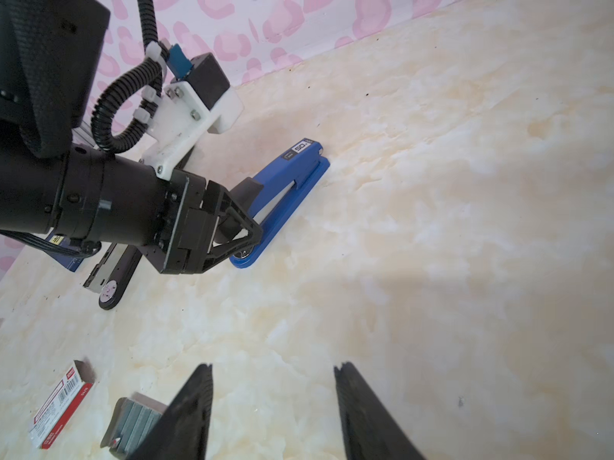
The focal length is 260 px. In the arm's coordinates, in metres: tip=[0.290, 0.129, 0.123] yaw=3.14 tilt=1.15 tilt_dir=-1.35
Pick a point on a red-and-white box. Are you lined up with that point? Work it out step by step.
Red-and-white box: pixel (50, 419)
Going straight down, the gripper lands at: (344, 401)
Offset right in the picture ≈ -0.310 m
Offset up in the picture ≈ -0.004 m
Picture right, in the arm's axes = (cos(yaw), sin(yaw)) = (cos(3.14), sin(3.14)) = (-1.000, 0.002)
Picture up, in the arm's axes = (-sin(yaw), cos(yaw)) = (-0.002, -1.000)
Move = offset right × picture right + offset up × picture up = -0.310 × (-1.000, 0.002) + (-0.004) × (-0.002, -1.000) = (0.310, 0.003) m
Goal = tip + move = (0.290, 0.129) + (0.310, 0.003) = (0.600, 0.132) m
Length of the move = √(0.310² + 0.003²) = 0.310 m
Lined up (within 0.02 m)? 0.310 ≥ 0.02, so no
